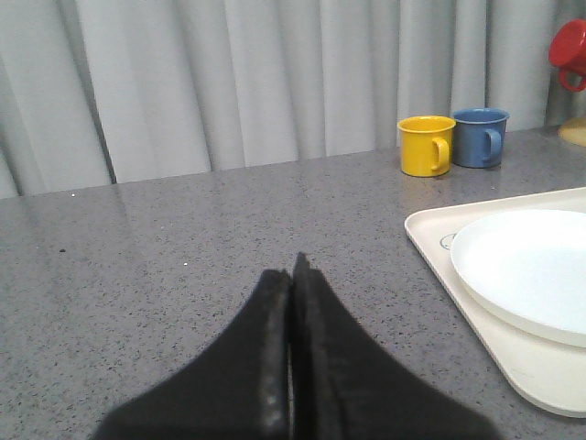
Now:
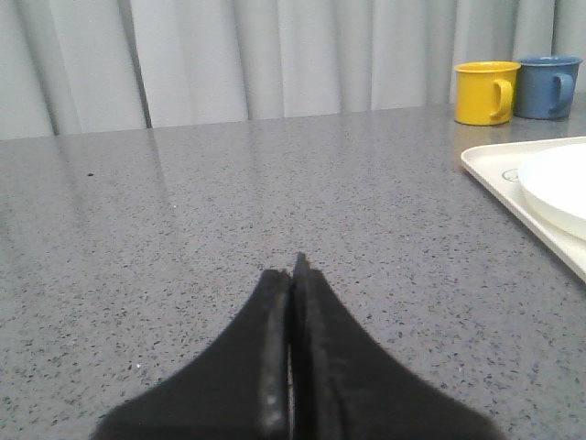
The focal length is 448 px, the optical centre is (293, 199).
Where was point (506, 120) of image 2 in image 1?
[446, 171]
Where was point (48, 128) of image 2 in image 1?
[11, 188]
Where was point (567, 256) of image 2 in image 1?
[487, 344]
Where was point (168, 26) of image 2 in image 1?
[129, 87]
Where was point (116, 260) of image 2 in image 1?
[100, 359]
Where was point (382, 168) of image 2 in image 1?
[337, 233]
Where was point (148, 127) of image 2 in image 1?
[113, 183]
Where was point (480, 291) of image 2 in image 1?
hidden
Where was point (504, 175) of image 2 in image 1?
[442, 242]
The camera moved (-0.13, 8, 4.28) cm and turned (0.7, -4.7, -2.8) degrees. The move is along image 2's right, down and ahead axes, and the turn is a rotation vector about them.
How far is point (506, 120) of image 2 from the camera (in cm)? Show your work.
Match in image 1: (446, 171)
Lens distortion: small
Without the rotation = (446, 171) rotated by (-0.7, 4.7, 2.8) degrees = (489, 184)
Parallax in y = 184 - 120 = 64 px
Pixels from centre = 184 - 199 = -15 px
Depth = (focal length × move down - pixels from centre × move ahead) / parallax = (448 × 8 - (-15) × 4.28) / 64 = (3584 - (-64.2)) / 64 = 3648.2 / 64 = 57.0 cm
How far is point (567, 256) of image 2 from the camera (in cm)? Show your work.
Match in image 1: (487, 344)
Lens distortion: small
Without the rotation = (487, 344) rotated by (-0.7, 4.7, 2.8) degrees = (525, 367)
Parallax in y = 367 - 256 = 111 px
Pixels from centre = 367 - 199 = 168 px
Depth = (focal length × move down - pixels from centre × move ahead) / parallax = (448 × 8 - 168 × 4.28) / 111 = (3584 - 719.04) / 111 = 2864.96 / 111 = 25.8 cm
